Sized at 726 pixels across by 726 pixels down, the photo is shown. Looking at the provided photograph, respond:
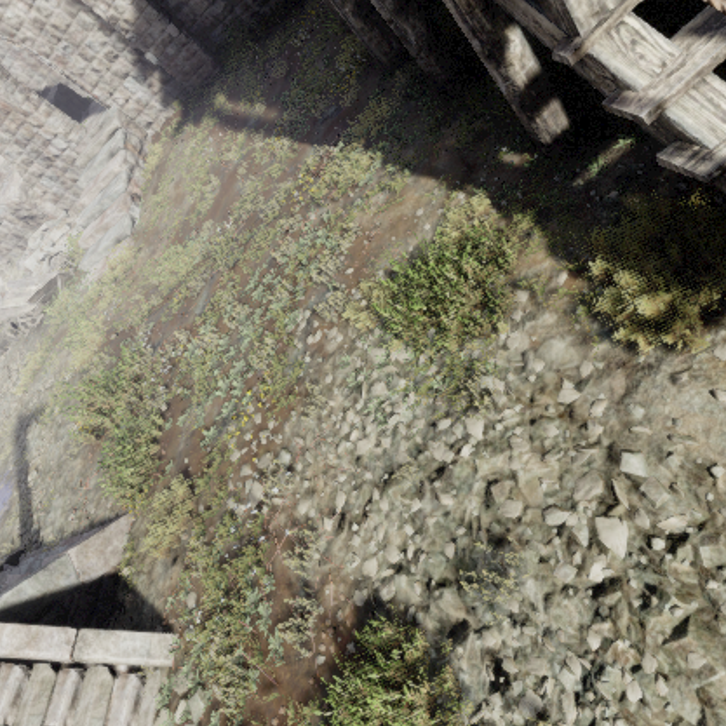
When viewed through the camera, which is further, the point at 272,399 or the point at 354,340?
the point at 272,399

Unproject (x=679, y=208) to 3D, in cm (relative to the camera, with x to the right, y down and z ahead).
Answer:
(236, -118, 427)

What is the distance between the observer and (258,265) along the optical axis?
8.87 meters

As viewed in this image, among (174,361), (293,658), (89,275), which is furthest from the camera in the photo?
(89,275)

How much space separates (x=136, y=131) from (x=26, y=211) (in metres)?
6.09

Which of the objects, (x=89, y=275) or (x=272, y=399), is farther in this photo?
(x=89, y=275)

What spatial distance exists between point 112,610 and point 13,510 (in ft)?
18.4

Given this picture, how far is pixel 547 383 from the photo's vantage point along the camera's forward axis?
4.64 m

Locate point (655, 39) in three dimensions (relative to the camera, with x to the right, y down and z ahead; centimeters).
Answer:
(171, -191, 320)

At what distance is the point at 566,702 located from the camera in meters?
3.70

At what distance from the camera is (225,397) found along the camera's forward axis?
7.79 m

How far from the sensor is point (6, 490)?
1224cm

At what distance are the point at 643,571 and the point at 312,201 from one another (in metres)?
6.72

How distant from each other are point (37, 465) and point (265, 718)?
8.89m

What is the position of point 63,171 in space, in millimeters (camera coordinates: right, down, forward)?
(-10591, -6746, 18210)

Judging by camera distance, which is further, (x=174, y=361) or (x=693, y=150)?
(x=174, y=361)

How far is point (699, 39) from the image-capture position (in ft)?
10.3

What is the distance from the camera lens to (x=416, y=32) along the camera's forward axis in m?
6.50

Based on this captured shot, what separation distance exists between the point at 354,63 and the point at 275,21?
5.40 meters

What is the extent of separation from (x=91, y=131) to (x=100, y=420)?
12088 mm

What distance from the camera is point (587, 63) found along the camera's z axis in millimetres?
3437

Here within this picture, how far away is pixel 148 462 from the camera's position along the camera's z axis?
27.1ft

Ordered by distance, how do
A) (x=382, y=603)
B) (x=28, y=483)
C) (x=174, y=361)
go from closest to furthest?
(x=382, y=603), (x=174, y=361), (x=28, y=483)
